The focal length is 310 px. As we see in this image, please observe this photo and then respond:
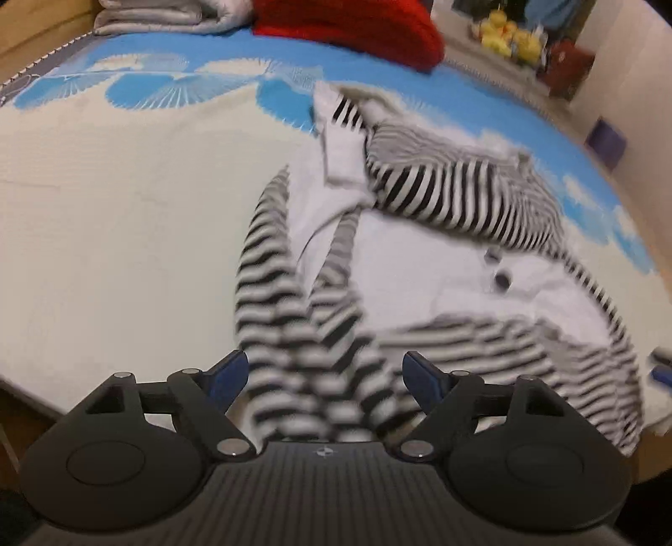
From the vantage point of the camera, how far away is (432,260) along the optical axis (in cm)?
30.2

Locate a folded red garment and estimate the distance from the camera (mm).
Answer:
(357, 30), 677 mm

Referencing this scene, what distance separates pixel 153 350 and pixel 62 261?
136mm

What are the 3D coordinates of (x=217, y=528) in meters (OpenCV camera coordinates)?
(-0.018, 0.040, 0.036)

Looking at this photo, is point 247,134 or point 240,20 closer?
point 247,134

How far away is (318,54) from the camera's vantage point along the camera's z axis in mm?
649

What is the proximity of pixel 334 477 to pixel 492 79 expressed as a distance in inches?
65.43

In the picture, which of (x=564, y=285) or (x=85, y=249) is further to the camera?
(x=564, y=285)

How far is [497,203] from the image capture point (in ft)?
1.031

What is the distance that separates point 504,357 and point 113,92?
70.2 cm

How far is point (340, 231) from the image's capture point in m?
0.295

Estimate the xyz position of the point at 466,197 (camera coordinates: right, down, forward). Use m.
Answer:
(0.154, -0.092, 0.313)

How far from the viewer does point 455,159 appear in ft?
1.099

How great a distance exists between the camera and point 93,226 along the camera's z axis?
0.235m

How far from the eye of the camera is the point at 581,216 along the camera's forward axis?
52.3cm

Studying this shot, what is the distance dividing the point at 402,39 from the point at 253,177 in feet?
2.485

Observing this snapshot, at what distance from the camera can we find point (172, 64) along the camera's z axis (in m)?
0.476
